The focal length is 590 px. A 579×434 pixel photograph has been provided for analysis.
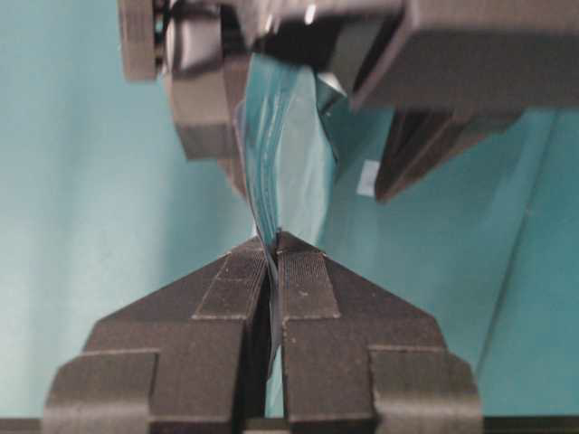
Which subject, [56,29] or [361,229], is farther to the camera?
[361,229]

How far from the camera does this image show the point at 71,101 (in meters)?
0.283

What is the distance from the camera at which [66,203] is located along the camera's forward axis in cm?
30.0

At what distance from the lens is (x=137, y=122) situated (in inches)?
11.31

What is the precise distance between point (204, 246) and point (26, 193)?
94 mm

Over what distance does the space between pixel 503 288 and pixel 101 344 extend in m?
0.284

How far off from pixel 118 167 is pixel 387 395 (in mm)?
244

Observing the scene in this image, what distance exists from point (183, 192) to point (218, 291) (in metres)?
0.201

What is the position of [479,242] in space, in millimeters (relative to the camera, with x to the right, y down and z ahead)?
(104, 9, 315)

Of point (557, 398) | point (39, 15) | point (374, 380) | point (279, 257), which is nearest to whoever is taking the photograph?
point (374, 380)

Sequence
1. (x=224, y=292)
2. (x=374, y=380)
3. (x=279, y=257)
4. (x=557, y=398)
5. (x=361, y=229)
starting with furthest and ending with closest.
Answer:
(x=557, y=398)
(x=361, y=229)
(x=279, y=257)
(x=224, y=292)
(x=374, y=380)

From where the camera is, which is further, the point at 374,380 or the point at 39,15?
the point at 39,15

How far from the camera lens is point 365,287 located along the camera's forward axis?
4.14 inches

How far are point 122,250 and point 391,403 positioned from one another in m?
0.253

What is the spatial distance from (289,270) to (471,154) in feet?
0.684

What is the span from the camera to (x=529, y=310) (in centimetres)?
33.1

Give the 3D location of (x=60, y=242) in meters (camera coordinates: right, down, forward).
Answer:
(-0.118, 0.009, 0.307)

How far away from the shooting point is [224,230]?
0.308 meters

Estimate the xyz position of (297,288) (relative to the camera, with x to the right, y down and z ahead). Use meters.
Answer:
(0.002, 0.011, 0.106)

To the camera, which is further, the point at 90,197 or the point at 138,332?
the point at 90,197

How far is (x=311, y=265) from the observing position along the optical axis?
0.391ft

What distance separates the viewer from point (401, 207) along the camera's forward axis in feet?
1.006

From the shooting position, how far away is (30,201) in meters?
0.299
